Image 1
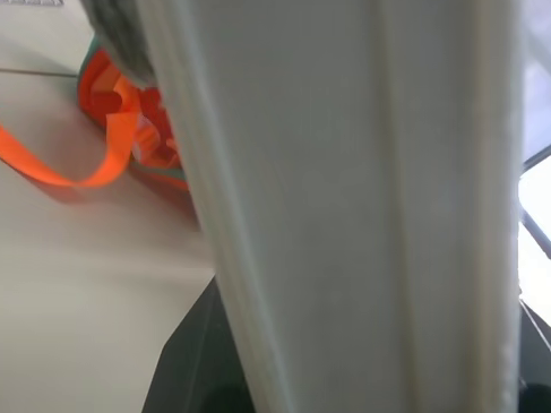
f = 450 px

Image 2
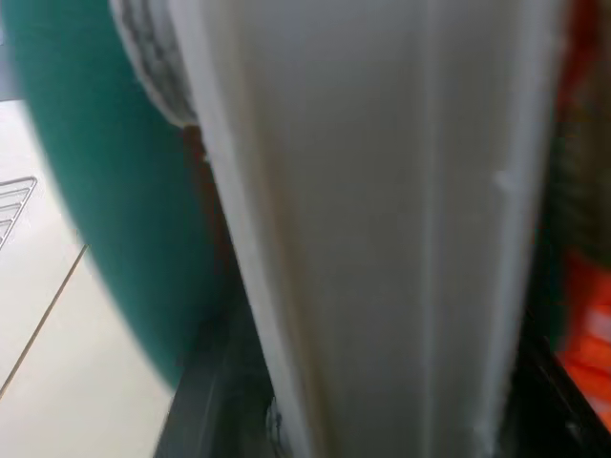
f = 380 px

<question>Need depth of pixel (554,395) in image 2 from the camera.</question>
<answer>roughly 2.2 inches</answer>
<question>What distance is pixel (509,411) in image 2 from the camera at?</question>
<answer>roughly 2.4 inches</answer>
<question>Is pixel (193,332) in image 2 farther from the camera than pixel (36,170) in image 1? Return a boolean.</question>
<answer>false</answer>
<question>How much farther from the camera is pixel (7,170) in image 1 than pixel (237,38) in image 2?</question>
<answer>9.7 inches</answer>
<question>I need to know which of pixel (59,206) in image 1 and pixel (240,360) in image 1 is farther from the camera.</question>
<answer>pixel (59,206) in image 1</answer>
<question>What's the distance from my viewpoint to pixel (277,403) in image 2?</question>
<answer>roughly 2.3 inches</answer>
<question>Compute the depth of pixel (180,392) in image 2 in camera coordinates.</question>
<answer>roughly 2.2 inches</answer>
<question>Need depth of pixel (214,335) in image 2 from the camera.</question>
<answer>roughly 2.4 inches</answer>
